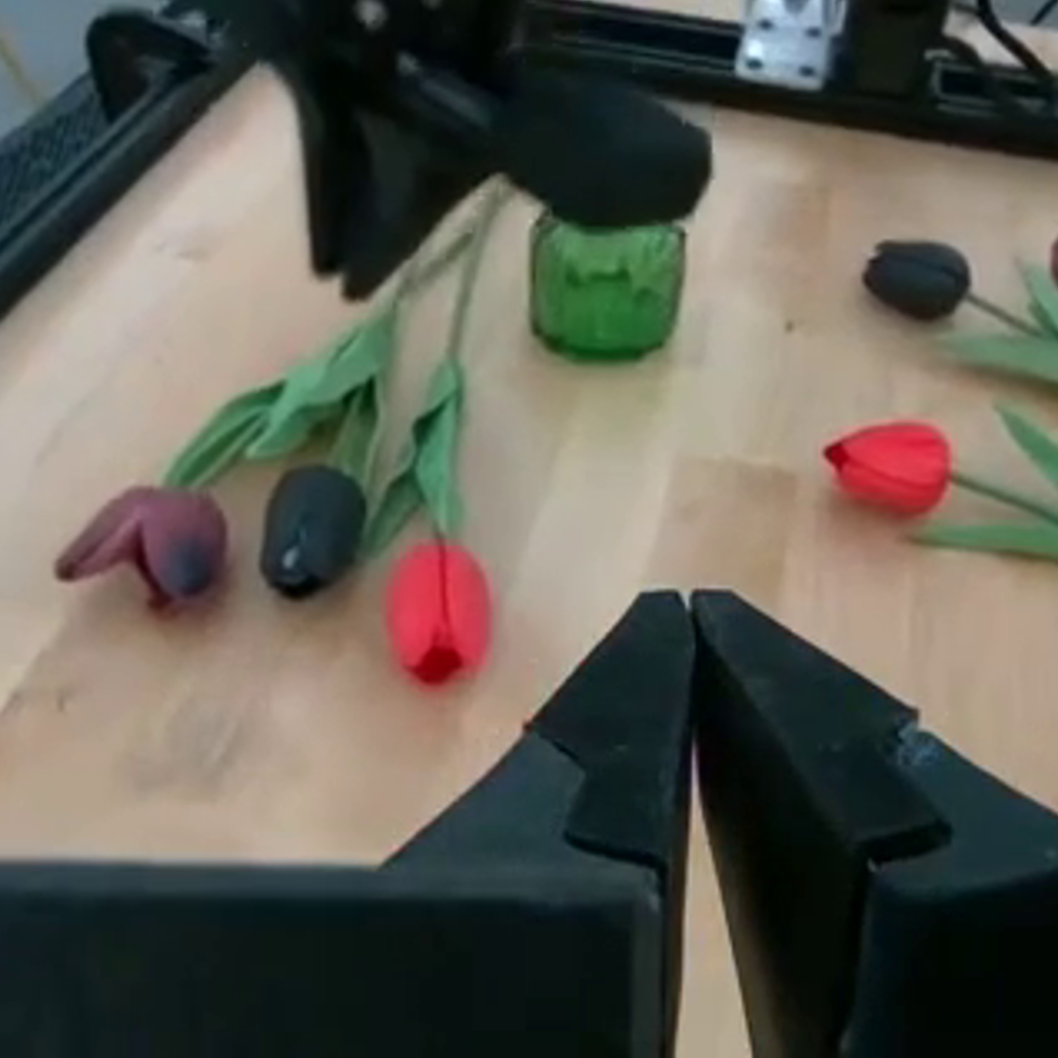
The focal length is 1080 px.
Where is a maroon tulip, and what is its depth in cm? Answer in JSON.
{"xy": [154, 530], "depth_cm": 35.8}
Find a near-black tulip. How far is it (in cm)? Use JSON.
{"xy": [317, 504], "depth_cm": 37.1}
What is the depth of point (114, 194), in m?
0.535
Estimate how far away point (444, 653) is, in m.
0.343
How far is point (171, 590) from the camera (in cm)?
35.0
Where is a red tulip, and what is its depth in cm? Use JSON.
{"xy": [886, 457], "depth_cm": 40.2}
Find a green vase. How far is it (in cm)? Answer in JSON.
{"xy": [603, 274], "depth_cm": 44.5}
